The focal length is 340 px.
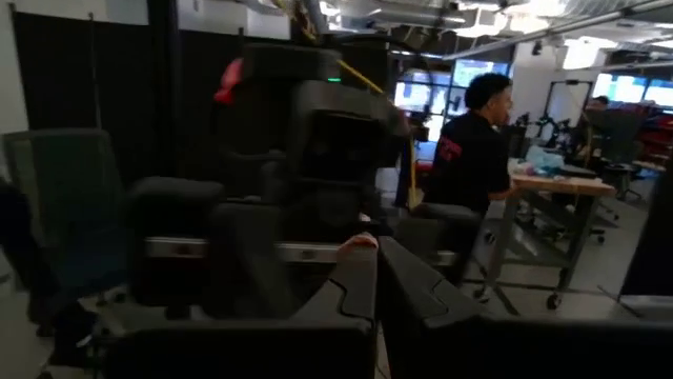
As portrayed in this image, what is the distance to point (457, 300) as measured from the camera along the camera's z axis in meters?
0.064

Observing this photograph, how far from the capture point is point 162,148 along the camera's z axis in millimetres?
508

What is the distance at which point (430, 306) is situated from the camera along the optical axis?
6.2 cm

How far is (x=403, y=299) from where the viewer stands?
0.225ft

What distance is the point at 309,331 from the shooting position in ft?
0.116

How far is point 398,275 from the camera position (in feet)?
0.247

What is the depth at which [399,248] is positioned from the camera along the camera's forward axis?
0.296 ft

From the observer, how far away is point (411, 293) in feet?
0.220

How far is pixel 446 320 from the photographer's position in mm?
56
